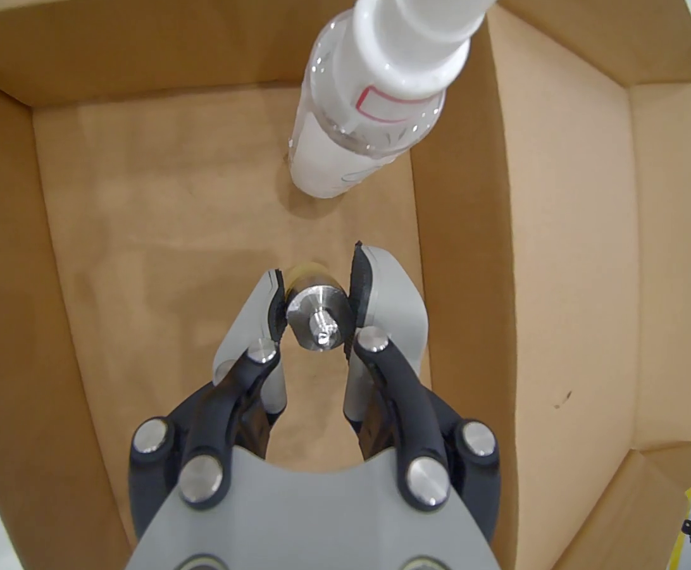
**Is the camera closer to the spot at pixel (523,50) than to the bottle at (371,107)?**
No.

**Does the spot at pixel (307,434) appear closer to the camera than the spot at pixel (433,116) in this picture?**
No.

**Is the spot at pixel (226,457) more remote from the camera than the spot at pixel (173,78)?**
No.

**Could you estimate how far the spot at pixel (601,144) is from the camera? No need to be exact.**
Roughly 19 cm from the viewpoint.

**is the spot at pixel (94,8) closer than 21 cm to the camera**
Yes.

